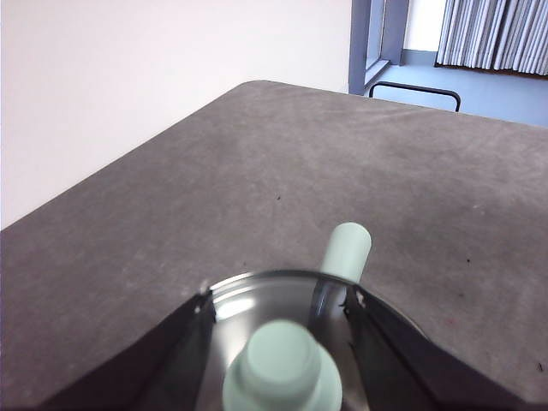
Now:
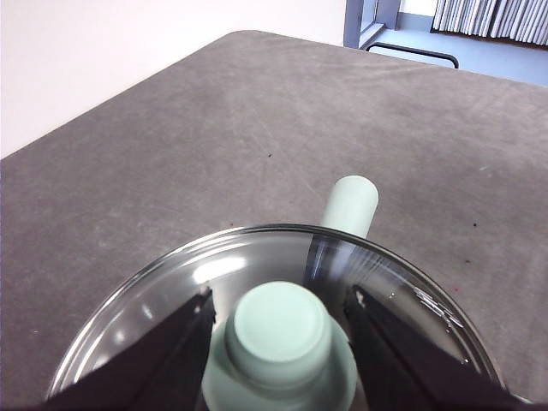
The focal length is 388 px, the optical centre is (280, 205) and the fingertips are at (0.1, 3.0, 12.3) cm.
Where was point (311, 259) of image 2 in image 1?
[315, 298]
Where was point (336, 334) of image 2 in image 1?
[327, 363]
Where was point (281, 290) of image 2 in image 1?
[284, 329]
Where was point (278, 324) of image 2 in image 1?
[282, 356]
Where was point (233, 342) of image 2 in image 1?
[245, 368]
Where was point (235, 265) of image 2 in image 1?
[249, 305]
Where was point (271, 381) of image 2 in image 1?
[277, 398]
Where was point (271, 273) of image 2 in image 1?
[279, 313]
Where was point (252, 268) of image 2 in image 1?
[263, 307]
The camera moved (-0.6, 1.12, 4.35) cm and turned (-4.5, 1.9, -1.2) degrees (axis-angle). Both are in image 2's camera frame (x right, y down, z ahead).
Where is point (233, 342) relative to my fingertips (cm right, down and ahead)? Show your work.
In image 1: (245, 368)
Lens distortion: small
Corrected for the turn = (245, 368) rotated by (4.5, -1.9, 1.2) degrees = (230, 333)
Disparity in y = 333 - 342 = -9 px, too small to triangulate
Depth ≈ 10.7 cm
Right of the camera = (x - centre x) · depth / focal length = (233 - 280) · 10.7 / 388 = -1.3 cm
Down from the camera = (y - centre y) · depth / focal length = (342 - 205) · 10.7 / 388 = 3.8 cm
From the fingertips = (right, down, depth) - fingertips = (-1.3, 3.8, 10.7) - (0.1, 3.0, 12.3) = (-1.4, 0.8, -1.6) cm
If I closed now, would that point be between the fingertips? yes
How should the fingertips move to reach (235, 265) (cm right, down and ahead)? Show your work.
In image 1: (249, 305)
Lens distortion: small
Corrected for the turn = (249, 305) rotated by (4.5, -1.9, 1.2) degrees = (235, 273)
Disparity in y = 273 - 265 = 8 px, too small to triangulate
Depth ≈ 19.0 cm
Right of the camera = (x - centre x) · depth / focal length = (235 - 280) · 19.0 / 388 = -2.2 cm
Down from the camera = (y - centre y) · depth / focal length = (265 - 205) · 19.0 / 388 = 2.9 cm
From the fingertips = (right, down, depth) - fingertips = (-2.2, 2.9, 19.0) - (0.1, 3.0, 12.3) = (-2.3, -0.1, 6.7) cm
If I closed now, would that point be between the fingertips? no
